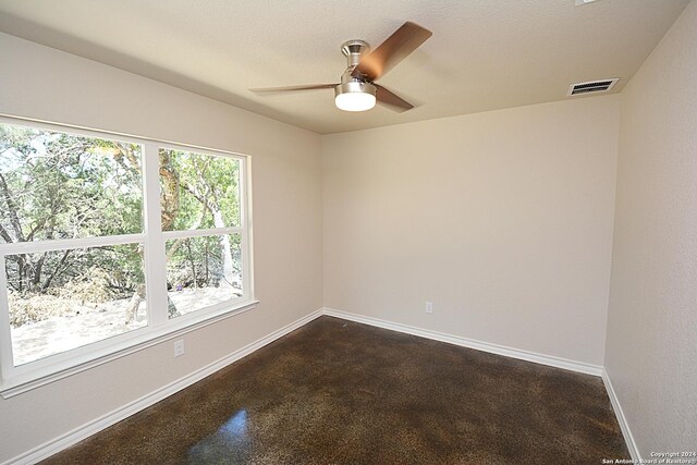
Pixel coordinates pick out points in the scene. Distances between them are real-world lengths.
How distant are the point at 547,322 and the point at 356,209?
234cm

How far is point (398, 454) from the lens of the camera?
1846 millimetres

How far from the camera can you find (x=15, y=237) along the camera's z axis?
68.8 inches

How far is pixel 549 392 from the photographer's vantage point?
8.04ft

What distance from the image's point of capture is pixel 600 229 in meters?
2.60

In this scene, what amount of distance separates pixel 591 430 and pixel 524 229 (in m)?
1.62

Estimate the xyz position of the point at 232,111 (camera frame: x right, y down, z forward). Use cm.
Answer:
(-109, -113, 286)

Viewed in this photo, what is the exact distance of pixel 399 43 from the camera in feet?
4.42

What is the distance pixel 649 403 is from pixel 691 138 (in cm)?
137

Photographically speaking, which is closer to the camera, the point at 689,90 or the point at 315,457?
the point at 689,90

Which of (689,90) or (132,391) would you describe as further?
(132,391)

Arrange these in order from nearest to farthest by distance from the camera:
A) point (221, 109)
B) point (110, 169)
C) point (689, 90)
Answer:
point (689, 90), point (110, 169), point (221, 109)

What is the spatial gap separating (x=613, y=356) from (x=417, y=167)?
237cm

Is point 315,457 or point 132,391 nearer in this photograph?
point 315,457

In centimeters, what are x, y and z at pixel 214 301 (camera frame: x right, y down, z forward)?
(-129, 66, 291)

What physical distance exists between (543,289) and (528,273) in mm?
183

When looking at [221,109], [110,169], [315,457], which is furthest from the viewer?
[221,109]

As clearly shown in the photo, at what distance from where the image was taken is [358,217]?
3.88 meters

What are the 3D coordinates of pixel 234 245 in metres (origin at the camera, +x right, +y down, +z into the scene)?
(-1.15, 0.13, 3.08)

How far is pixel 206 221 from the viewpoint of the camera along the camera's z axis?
2.83m

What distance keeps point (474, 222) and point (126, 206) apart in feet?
10.1

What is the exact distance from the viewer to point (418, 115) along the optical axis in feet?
10.3

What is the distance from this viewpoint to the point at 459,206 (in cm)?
323
